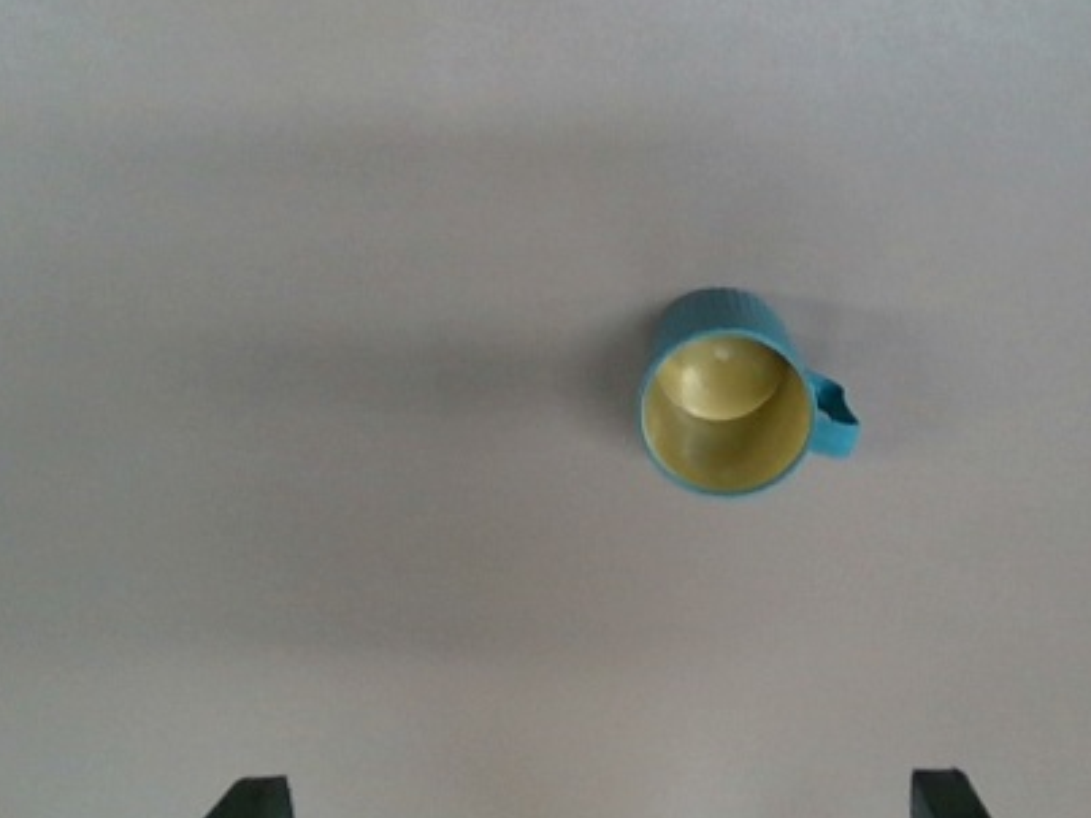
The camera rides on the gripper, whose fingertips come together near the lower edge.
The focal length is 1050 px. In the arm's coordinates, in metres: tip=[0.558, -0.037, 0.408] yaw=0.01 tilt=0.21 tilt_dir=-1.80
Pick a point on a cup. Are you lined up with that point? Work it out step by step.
Cup: pixel (737, 396)
Spot straight below the gripper: (681, 277)
Error right in the image ≈ 0.029 m
Error up in the image ≈ -0.065 m
Image right, in the arm's axes = (cos(yaw), sin(yaw)) = (cos(0.01), sin(0.01)) = (1.000, 0.010)
Image up, in the arm's axes = (-sin(yaw), cos(yaw)) = (-0.010, 1.000)
Move = error right · image right + error up · image up = 0.029 · (1.000, 0.010) + (-0.065) · (-0.010, 1.000) = (0.030, -0.065) m
New position = tip + move = (0.558, -0.037) + (0.030, -0.065) = (0.588, -0.102) m
Length of the move = √(0.030² + (-0.065)²) = 0.072 m
Lined up (within 0.02 m)? 0.072 ≥ 0.02, so no
